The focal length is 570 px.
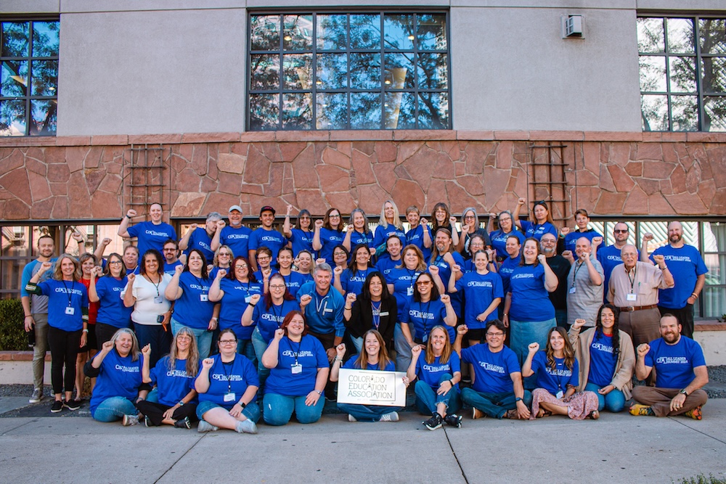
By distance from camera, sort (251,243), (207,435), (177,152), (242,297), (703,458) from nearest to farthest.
(703,458)
(207,435)
(242,297)
(251,243)
(177,152)

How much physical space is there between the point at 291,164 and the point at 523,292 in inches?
178

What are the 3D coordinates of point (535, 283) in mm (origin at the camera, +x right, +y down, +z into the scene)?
(2035, 488, 6672)

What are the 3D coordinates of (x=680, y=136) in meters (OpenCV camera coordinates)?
(5.42, -1.81, 9.65)

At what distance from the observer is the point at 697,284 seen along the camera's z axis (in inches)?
289

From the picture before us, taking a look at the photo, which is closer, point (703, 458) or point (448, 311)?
point (703, 458)

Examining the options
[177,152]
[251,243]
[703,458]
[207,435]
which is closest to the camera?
[703,458]

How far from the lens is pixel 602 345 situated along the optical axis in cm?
628

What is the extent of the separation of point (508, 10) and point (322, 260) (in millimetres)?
5616

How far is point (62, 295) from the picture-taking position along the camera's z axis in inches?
268

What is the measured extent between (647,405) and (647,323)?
1.19 metres

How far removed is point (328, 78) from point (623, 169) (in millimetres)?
5259

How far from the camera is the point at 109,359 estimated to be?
20.3 ft

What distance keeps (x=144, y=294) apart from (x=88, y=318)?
958 millimetres

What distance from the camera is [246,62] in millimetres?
9703

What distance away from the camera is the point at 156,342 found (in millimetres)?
6730

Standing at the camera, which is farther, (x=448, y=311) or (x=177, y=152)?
(x=177, y=152)

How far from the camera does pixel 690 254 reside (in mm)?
7324

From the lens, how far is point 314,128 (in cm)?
970

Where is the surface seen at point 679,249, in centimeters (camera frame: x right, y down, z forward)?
(413, 9, 737)

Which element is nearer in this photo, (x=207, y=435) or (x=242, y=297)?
(x=207, y=435)

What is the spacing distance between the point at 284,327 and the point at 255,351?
0.70 m

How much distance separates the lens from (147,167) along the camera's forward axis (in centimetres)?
945
